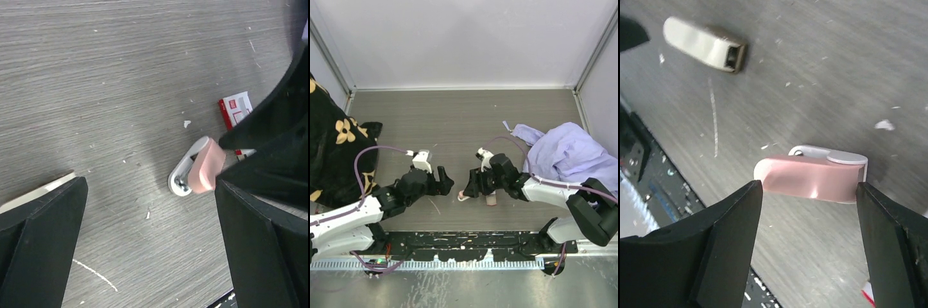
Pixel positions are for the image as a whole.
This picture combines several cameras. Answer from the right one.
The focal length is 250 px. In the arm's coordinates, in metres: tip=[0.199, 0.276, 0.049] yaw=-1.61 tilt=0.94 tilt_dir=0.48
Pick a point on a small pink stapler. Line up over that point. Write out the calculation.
Small pink stapler: at (812, 176)
Spot straight below the gripper: (808, 187)
Error right in the image ≈ 0.004 m
Error up in the image ≈ 0.006 m
Image right, in the arm's axes = (cos(yaw), sin(yaw)) = (cos(-1.61), sin(-1.61)) = (-0.039, -0.999)
Image up, in the arm's axes = (-sin(yaw), cos(yaw)) = (0.999, -0.039)
Move = error right × image right + error up × image up = 0.004 × (-0.039, -0.999) + 0.006 × (0.999, -0.039) = (0.006, -0.004) m
Goal = tip + move = (0.199, 0.276) + (0.006, -0.004) = (0.205, 0.272) m
Distance to move = √(0.006² + (-0.004)²) = 0.007 m
Lined up before the move (within 0.02 m)? 0.007 < 0.02, so yes
